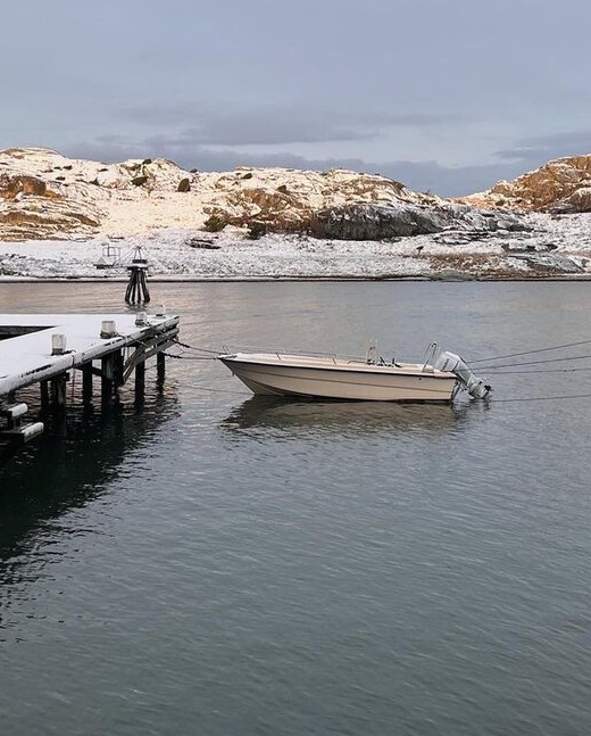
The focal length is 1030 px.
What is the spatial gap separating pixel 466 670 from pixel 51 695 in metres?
5.22

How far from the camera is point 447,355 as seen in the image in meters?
34.3

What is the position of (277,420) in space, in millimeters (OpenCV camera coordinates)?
(-549, 1524, 30864)

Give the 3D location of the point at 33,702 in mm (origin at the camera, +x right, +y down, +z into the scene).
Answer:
(-3150, 3979, 12638)

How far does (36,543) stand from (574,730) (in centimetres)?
1039

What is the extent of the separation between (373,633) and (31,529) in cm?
805

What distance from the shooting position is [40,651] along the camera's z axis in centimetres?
1411

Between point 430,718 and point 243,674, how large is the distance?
239 centimetres

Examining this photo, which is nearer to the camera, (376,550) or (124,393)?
(376,550)

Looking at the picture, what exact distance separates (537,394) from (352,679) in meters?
24.6

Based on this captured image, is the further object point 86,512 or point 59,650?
point 86,512

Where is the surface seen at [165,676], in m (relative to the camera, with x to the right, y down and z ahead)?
(-1.66, 3.84, 13.36)

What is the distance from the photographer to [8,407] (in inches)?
904

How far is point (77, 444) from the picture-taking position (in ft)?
93.5

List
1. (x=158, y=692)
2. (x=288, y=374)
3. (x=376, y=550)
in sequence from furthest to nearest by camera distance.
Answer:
(x=288, y=374) → (x=376, y=550) → (x=158, y=692)

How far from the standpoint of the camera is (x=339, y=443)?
28.0 metres

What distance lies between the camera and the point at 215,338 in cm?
5320

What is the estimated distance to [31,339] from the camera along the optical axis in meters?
32.1

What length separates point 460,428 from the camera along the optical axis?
3006 cm

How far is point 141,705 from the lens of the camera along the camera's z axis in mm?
12615

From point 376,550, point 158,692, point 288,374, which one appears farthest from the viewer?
point 288,374

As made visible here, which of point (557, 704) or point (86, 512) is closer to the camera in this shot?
point (557, 704)

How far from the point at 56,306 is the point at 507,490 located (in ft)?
171
